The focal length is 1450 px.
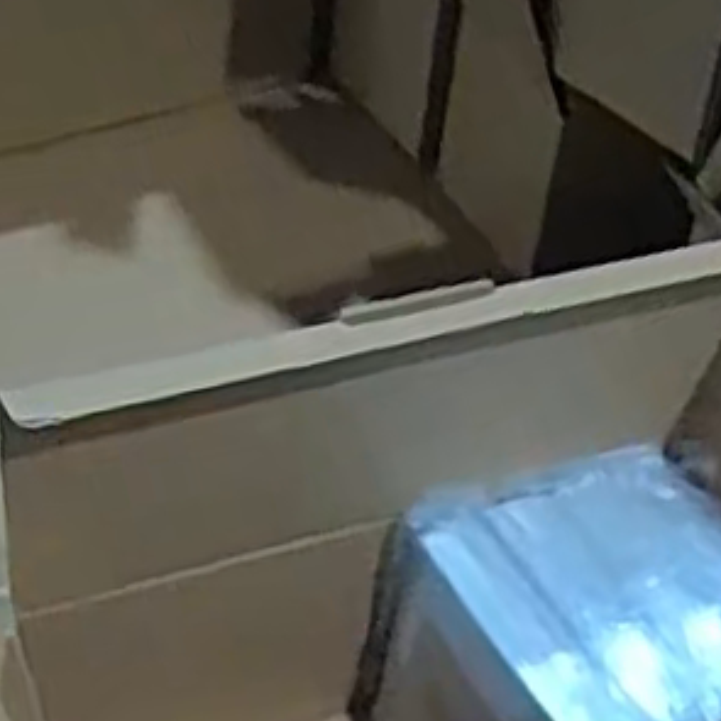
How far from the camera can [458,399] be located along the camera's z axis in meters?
0.392

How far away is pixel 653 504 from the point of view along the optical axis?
1.428 feet

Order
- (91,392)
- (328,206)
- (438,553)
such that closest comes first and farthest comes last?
(91,392), (438,553), (328,206)

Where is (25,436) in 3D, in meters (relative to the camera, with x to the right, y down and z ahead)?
(-0.077, 0.018, 0.330)

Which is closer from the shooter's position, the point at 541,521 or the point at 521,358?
the point at 521,358

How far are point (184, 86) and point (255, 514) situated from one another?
14.55 inches

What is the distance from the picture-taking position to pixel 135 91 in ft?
2.309

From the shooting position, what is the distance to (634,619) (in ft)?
1.342

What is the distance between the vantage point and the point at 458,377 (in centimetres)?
38.4

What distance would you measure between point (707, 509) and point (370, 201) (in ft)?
0.997

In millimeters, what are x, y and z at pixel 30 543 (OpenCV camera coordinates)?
(-83, 46, 362)

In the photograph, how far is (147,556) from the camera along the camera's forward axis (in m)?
0.391

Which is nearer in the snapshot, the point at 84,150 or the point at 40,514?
the point at 40,514

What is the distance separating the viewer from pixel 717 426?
45.3 centimetres

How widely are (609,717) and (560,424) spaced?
84 mm

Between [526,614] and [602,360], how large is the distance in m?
0.074

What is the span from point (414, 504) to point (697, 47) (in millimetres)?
212

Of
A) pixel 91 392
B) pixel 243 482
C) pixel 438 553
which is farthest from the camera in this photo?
pixel 438 553

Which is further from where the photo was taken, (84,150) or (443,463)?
(84,150)

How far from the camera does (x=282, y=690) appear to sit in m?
0.469

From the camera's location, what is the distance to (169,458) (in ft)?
1.195

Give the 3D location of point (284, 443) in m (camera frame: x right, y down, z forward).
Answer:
(-0.020, 0.022, 0.377)

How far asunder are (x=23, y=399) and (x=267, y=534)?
10.8 centimetres
